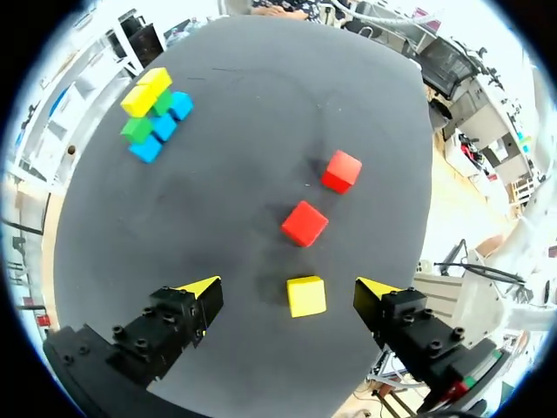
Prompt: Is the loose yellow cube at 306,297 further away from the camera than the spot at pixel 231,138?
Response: No

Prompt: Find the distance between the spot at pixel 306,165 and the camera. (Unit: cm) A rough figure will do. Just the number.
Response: 20

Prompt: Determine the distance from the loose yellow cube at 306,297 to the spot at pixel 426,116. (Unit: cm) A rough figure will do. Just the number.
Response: 38

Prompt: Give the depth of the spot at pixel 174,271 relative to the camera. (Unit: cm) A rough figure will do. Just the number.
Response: 17

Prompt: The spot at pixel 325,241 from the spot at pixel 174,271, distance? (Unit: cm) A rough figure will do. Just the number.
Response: 17

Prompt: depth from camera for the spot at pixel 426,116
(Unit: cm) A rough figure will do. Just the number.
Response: 24

